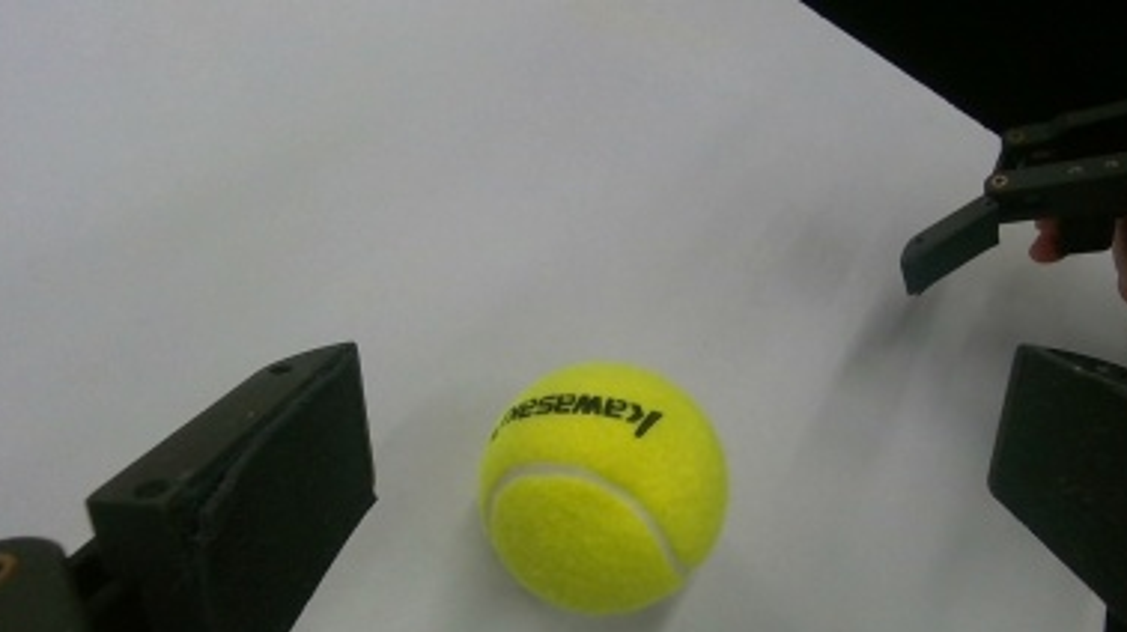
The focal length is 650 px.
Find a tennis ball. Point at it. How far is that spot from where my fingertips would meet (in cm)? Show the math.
Where the fingertips would meet: pixel (670, 395), depth ≈ 11.2 cm
Tennis ball: pixel (603, 487), depth ≈ 14.6 cm
Forward = object depth - fingertip depth = 14.6 - 11.2 = 3.4 cm
Right of the fingertips ≈ -1.2 cm
Down from the fingertips ≈ 2.3 cm
Total distance = sqrt(forward^2 + right^2 + down^2) = sqrt(3.4^2 + (-1.2)^2 + 2.3^2) = 4.3 cm
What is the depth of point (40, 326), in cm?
18.4
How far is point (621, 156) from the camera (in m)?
0.291
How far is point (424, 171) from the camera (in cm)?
25.3
